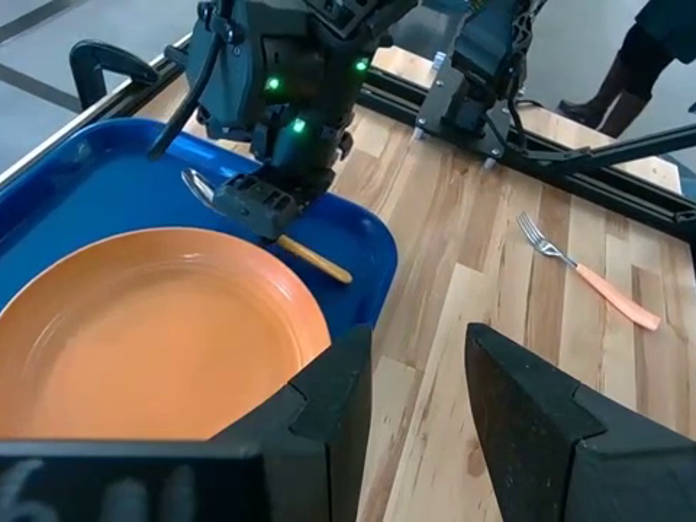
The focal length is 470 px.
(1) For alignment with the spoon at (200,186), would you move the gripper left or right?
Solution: left
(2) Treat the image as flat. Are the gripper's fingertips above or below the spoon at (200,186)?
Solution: below
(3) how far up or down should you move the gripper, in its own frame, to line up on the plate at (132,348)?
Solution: down: 13.9 centimetres
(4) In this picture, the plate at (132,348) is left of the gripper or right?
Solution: left
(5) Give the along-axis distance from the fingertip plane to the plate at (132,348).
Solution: ~23.8 centimetres
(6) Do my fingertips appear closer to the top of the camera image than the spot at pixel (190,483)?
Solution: yes
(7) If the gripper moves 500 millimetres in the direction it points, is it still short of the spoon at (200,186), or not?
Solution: no
